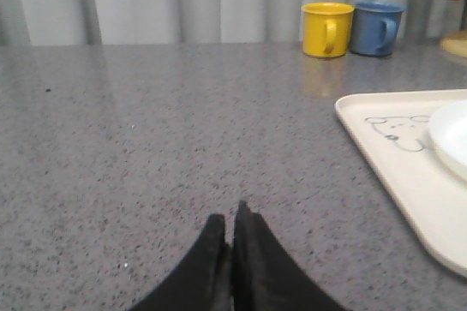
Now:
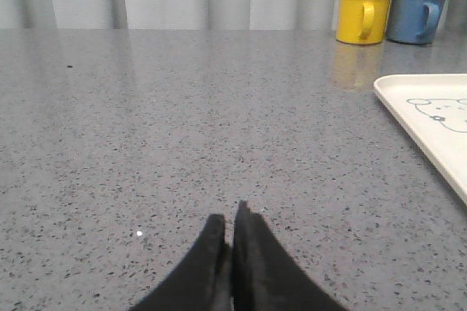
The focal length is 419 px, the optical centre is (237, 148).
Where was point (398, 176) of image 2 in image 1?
[356, 198]
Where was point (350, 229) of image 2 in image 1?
[312, 252]
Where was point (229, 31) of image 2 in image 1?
[201, 44]
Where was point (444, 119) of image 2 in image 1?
[397, 138]
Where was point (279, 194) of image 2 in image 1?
hidden
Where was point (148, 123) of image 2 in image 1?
[129, 151]
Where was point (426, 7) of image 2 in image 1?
[383, 23]
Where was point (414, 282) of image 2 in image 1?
[365, 299]
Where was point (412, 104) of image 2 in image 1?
[370, 123]
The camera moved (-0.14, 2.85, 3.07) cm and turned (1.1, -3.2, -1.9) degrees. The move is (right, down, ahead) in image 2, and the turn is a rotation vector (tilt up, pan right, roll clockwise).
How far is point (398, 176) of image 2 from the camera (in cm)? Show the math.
Same point in image 1: (356, 198)
Lens distortion: small
Without the rotation = (356, 198) rotated by (-1.1, 3.2, 1.9) degrees = (380, 212)
Parallax in y = 212 - 176 = 36 px
Pixels from centre = 212 - 148 = 64 px
Depth = (focal length * move down - pixels from centre * move ahead) / parallax = (419 * 2.85 - 64 * 3.07) / 36 = (1194.15 - 196.48) / 36 = 997.67 / 36 = 27.7 cm
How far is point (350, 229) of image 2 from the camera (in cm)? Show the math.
Same point in image 1: (312, 252)
Lens distortion: small
Without the rotation = (312, 252) rotated by (-1.1, 3.2, 1.9) degrees = (333, 265)
Parallax in y = 265 - 229 = 36 px
Pixels from centre = 265 - 148 = 117 px
Depth = (focal length * move down - pixels from centre * move ahead) / parallax = (419 * 2.85 - 117 * 3.07) / 36 = (1194.15 - 359.19) / 36 = 834.96 / 36 = 23.2 cm
